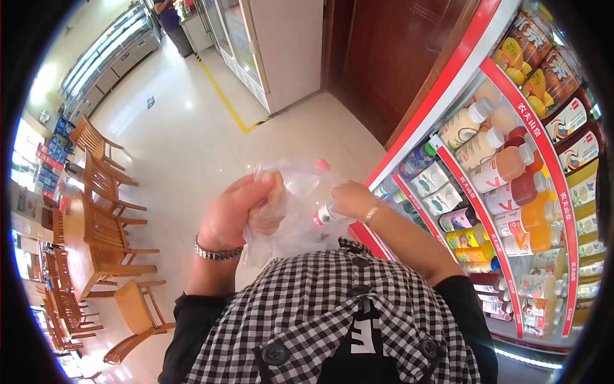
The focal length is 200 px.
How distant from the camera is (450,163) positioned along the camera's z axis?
37.4 cm

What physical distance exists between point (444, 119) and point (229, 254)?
550 mm

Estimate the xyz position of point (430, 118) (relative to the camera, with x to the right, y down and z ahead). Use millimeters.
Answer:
(256, -169, 343)

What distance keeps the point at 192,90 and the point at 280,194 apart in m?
2.668

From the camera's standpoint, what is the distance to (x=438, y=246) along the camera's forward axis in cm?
30.2

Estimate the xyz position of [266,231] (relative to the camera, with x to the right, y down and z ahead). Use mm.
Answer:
(-56, 41, 235)

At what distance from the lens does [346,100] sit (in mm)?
1620

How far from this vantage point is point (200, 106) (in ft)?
5.942

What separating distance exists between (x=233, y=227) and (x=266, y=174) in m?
0.071

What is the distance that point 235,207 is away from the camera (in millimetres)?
192

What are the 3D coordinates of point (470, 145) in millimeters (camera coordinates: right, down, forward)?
(334, -110, 304)

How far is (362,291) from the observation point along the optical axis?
189mm

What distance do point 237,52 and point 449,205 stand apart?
1800mm

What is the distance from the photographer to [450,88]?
0.250m

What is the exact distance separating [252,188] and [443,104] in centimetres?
37.5

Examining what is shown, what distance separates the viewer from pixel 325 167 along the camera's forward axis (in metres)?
0.420

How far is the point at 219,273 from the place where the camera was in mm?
240
